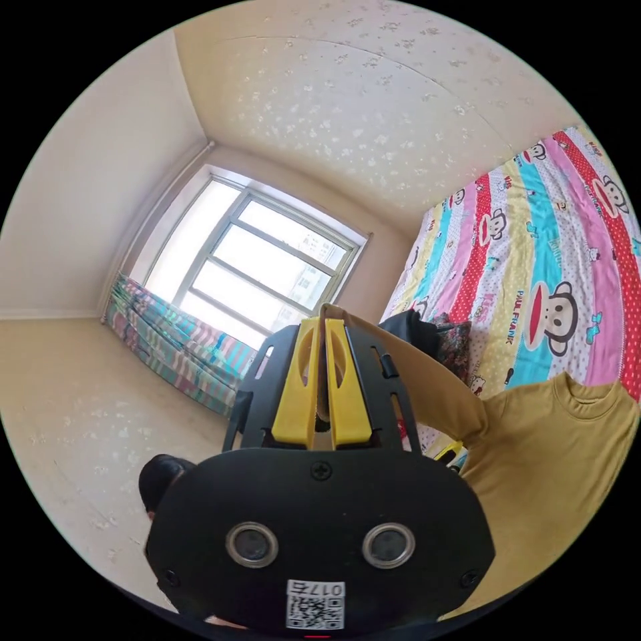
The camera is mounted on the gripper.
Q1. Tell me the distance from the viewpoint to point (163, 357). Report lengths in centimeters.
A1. 136

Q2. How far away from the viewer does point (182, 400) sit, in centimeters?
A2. 142

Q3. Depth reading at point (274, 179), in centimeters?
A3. 160

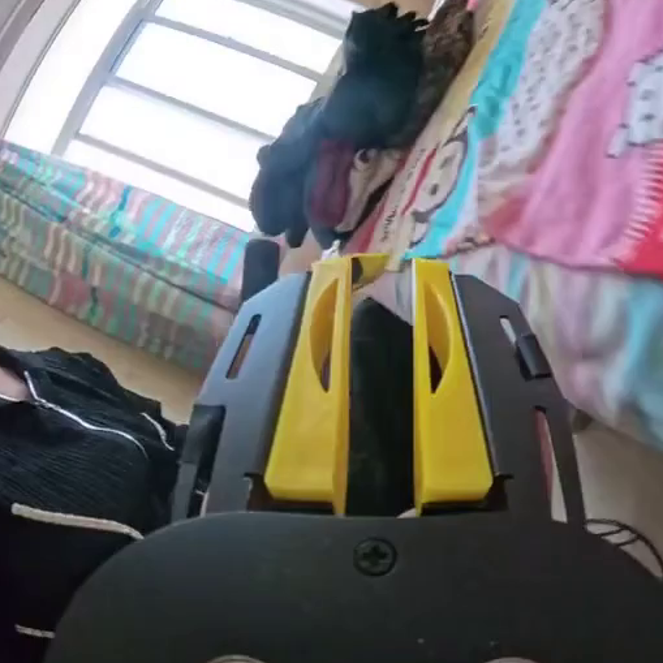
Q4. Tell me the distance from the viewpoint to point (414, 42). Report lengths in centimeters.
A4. 58

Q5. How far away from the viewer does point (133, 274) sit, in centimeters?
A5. 156

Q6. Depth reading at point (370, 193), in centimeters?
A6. 86

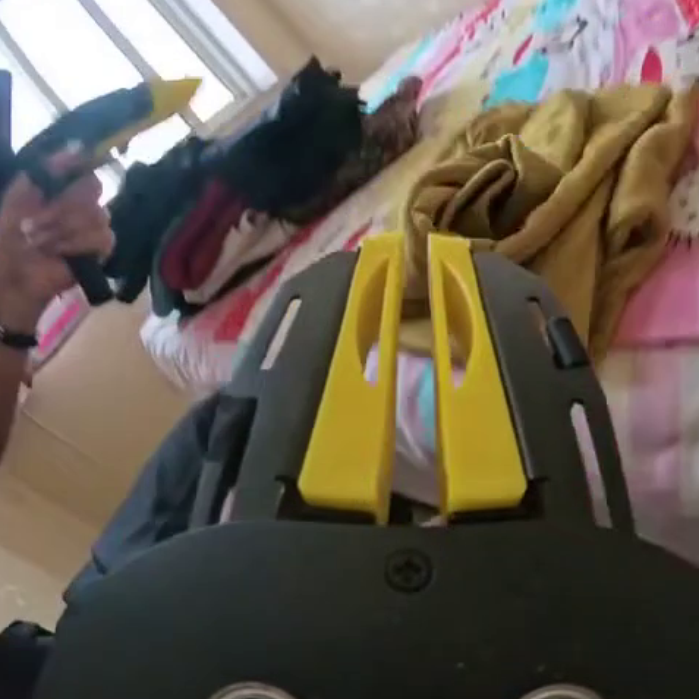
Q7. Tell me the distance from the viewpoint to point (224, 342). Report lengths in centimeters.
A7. 66

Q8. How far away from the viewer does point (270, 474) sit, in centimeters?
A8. 7

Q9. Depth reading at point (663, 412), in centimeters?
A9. 19

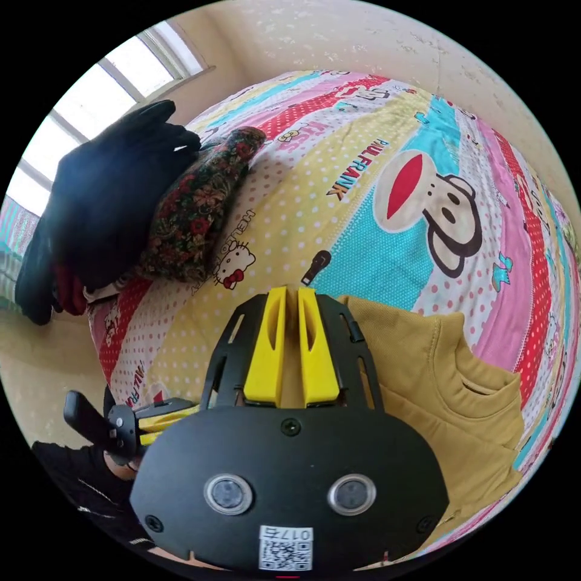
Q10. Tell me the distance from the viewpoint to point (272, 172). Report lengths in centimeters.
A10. 24

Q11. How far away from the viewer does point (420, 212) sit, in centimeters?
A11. 18

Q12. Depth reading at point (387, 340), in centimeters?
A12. 16

